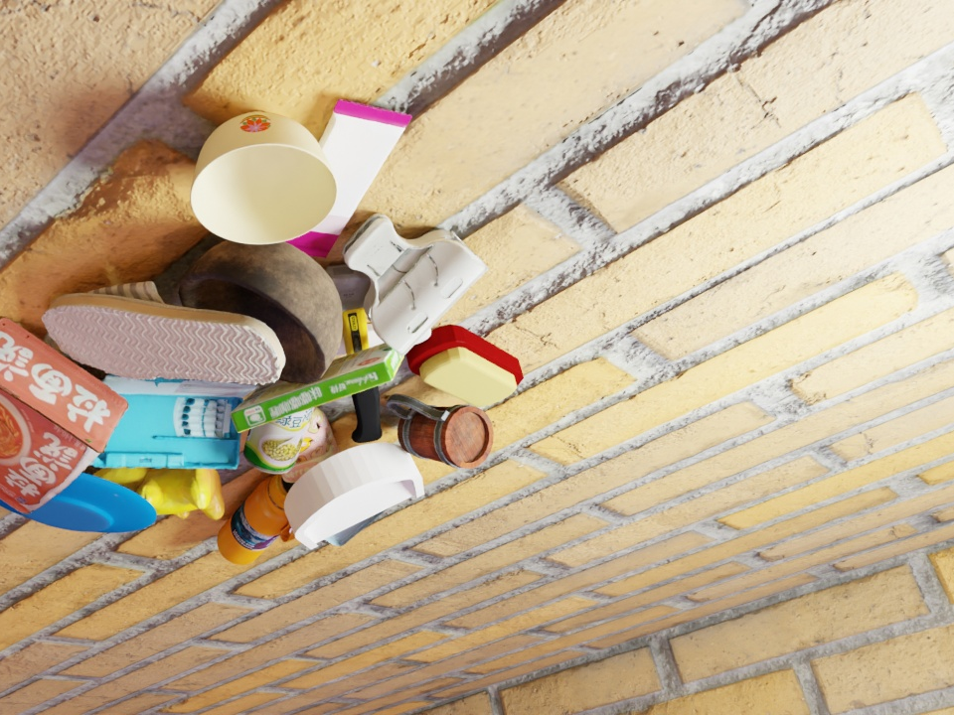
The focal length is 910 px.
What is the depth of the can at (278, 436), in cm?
109.0
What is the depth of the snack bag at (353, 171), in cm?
82.5
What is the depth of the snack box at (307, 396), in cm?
95.8
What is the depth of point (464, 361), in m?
1.107
